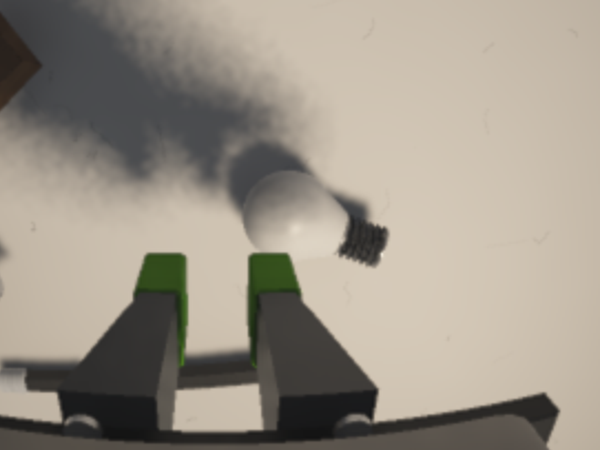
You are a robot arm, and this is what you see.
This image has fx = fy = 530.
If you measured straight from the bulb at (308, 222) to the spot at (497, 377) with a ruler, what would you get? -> About 10.4 cm
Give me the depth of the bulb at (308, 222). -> About 15.2 cm
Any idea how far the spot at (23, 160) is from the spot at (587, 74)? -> About 20.9 cm
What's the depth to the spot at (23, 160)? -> About 17.3 cm
